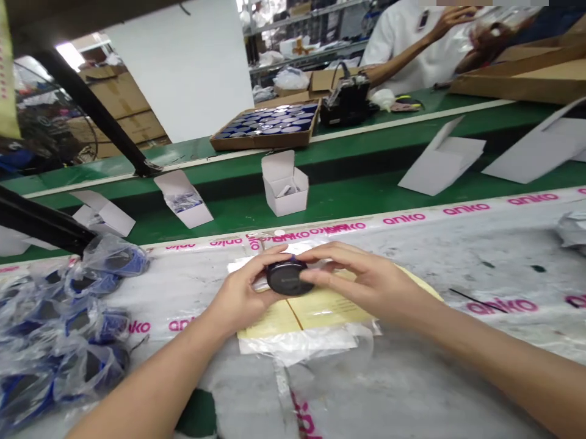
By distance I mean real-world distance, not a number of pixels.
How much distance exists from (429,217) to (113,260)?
530 mm

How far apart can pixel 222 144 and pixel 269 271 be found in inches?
22.97

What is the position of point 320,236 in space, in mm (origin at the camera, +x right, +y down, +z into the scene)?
(43, 40, 366)

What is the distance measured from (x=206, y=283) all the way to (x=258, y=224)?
0.18m

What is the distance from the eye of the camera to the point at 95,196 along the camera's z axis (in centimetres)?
29.5

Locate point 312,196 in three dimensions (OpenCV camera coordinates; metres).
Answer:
(0.039, -0.070, 0.470)

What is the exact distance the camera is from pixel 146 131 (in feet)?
4.58

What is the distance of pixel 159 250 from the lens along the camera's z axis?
0.32m

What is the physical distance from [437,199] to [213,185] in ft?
1.51

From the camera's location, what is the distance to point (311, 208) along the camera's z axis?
44.8 cm

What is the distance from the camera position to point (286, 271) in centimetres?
25.4

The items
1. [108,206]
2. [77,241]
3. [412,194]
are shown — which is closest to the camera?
[77,241]

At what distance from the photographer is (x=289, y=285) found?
10.10 inches

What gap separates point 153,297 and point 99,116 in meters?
0.62

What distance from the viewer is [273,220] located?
0.42m

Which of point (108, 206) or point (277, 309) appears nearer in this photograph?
point (277, 309)

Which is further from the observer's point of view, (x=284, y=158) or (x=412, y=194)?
(x=412, y=194)

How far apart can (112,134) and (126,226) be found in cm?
37.3

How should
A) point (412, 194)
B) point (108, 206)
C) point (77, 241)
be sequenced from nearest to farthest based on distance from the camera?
point (77, 241) < point (108, 206) < point (412, 194)

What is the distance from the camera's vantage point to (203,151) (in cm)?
66.4

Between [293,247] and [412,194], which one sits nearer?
[293,247]

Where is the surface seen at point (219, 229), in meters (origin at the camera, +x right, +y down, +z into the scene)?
(-0.154, 0.030, 0.389)

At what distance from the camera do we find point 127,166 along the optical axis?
0.63m
